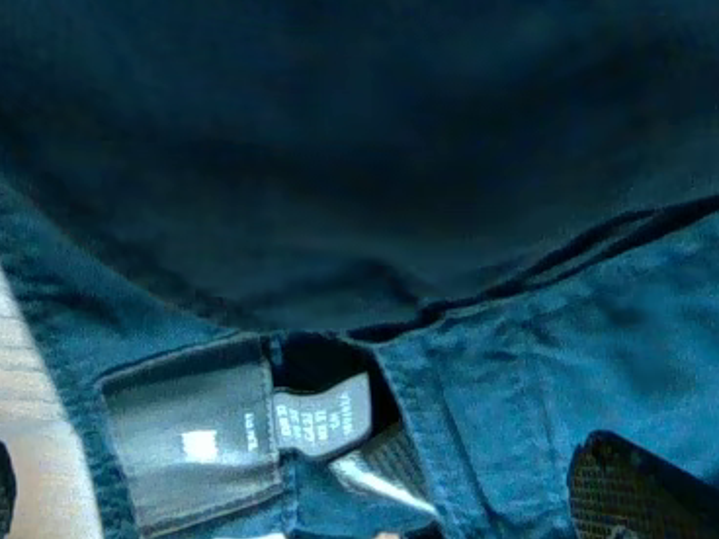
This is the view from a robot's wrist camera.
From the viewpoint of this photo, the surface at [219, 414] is sixteen centimetres away.
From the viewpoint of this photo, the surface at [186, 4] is twelve centimetres away.
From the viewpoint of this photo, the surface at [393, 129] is fourteen centimetres away.
